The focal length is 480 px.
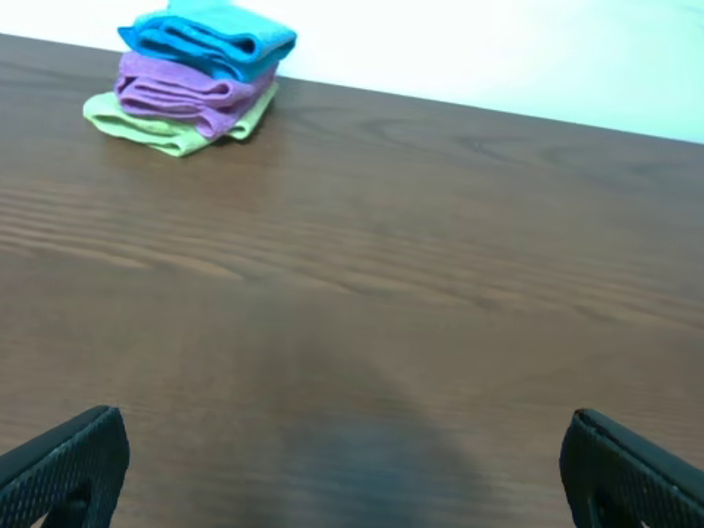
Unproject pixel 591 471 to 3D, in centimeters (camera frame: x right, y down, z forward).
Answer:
(4.3, 3.7, 8.5)

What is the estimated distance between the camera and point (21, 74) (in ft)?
1.551

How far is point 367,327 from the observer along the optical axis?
30.8cm

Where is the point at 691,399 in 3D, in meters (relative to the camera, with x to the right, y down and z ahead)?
(0.220, 0.088, 0.311)

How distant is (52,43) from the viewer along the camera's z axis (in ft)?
1.760

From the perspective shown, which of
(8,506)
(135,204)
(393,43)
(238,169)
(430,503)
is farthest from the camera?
(393,43)

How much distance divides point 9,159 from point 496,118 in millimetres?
515

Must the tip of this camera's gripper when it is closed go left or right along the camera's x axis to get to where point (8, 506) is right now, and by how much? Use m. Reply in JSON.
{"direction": "left", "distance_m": 0.043}

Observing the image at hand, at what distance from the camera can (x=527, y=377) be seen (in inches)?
11.83

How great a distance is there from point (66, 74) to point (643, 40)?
66.3 centimetres

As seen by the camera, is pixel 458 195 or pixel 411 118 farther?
pixel 411 118

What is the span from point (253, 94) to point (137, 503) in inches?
13.92

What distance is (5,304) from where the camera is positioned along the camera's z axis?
270 mm

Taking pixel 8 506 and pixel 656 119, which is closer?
pixel 8 506

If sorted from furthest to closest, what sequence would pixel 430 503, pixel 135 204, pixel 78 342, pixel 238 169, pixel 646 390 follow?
pixel 238 169 → pixel 135 204 → pixel 646 390 → pixel 78 342 → pixel 430 503

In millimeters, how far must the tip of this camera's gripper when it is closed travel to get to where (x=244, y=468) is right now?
155

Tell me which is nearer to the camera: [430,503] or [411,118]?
[430,503]

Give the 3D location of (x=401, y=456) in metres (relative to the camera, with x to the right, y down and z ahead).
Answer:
(0.025, 0.100, 0.246)

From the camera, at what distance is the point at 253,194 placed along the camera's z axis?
39.1 cm

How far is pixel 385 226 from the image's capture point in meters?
0.390

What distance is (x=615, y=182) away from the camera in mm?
522

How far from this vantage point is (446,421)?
0.267 metres

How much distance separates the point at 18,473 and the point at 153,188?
13.42 inches

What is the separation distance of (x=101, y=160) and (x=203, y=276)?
0.161 m

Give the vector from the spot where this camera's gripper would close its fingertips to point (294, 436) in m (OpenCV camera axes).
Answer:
(-0.027, 0.055, 0.149)

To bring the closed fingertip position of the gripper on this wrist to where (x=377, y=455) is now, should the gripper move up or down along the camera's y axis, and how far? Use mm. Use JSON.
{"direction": "down", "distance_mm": 65}

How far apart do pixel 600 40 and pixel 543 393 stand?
1.604 feet
